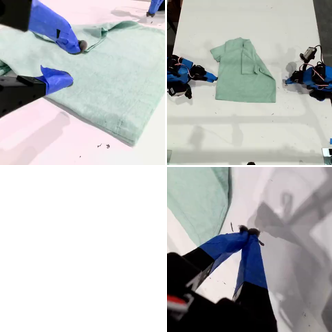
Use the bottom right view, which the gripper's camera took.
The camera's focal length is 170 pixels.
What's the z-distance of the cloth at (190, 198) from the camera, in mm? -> 260 millimeters.
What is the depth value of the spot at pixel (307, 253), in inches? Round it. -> 6 inches.
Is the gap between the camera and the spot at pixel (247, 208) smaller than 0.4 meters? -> Yes.
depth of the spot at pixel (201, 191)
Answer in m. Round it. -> 0.24 meters.
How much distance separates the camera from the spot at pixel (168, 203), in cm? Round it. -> 32 centimeters.
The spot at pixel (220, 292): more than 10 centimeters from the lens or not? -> Yes.
